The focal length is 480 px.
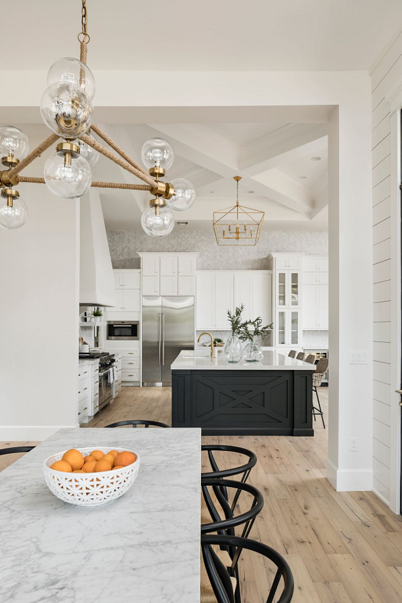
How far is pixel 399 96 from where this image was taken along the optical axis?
3113 mm

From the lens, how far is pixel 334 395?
3.75m

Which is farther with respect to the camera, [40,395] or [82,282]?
[82,282]

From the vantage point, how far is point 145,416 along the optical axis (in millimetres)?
6369

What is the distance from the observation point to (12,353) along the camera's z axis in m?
5.27

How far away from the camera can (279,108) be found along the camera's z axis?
3.75 metres

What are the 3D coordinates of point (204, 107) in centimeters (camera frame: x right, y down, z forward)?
(3, -151, 372)

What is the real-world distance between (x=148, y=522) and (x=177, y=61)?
3228 millimetres

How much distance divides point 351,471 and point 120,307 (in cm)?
625

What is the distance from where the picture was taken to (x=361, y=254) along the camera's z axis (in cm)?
369

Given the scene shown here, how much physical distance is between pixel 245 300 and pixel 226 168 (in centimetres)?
376

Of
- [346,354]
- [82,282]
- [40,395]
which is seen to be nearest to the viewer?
[346,354]

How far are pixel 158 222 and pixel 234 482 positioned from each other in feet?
3.87

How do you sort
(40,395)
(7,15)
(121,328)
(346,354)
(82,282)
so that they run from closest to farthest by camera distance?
(7,15) → (346,354) → (40,395) → (82,282) → (121,328)

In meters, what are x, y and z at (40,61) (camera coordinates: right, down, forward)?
(-1.21, -1.81, 3.59)

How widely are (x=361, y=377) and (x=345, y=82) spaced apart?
2.28 m

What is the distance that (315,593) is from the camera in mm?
2259

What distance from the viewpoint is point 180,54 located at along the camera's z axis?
3.44 metres

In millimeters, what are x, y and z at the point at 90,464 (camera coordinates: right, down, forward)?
(-371, 544, 1606)

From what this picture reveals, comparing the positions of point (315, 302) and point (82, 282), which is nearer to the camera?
point (82, 282)

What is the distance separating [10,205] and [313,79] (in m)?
2.67

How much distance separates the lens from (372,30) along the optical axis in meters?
3.14

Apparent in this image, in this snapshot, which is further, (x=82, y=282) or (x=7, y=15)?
(x=82, y=282)
